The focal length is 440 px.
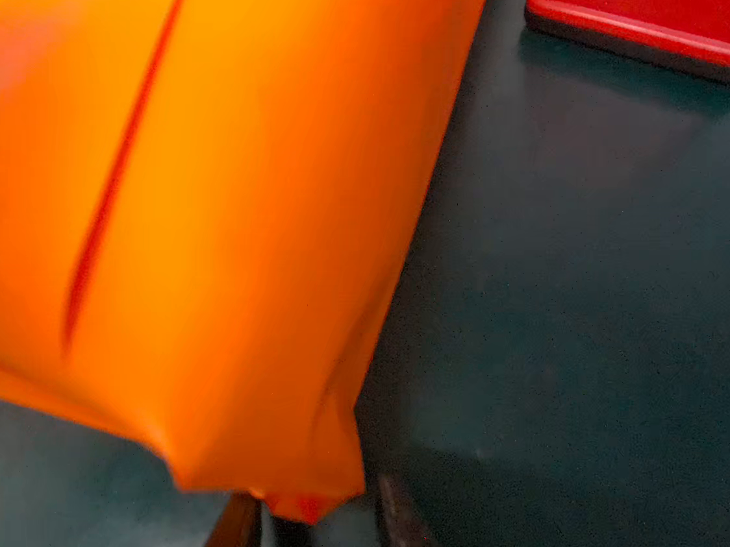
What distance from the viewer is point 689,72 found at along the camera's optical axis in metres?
0.125

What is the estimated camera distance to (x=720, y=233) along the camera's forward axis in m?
0.112

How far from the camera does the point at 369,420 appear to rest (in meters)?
0.109

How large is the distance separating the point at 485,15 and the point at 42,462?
0.622ft

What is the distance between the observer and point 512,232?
0.120 meters

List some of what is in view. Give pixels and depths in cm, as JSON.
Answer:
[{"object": "paper", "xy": [145, 146], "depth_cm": 5.2}]

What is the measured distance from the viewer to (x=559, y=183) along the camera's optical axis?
0.123 meters

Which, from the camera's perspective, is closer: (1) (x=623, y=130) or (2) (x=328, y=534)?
(2) (x=328, y=534)

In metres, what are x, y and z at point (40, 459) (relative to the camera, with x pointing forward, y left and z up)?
(0.120, 0.096, -0.051)

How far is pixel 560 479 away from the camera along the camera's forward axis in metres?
0.100

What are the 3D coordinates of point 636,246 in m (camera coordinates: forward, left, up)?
(0.114, -0.065, 0.006)

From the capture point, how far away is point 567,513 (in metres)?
0.098

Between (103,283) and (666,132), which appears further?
(666,132)

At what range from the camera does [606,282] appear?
11.2 centimetres

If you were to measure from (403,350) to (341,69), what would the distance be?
7.0 centimetres

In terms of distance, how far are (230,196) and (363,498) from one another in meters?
0.079

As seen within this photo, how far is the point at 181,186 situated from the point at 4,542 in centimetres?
12.9

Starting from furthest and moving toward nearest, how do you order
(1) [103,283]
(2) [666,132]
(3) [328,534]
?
(2) [666,132], (3) [328,534], (1) [103,283]
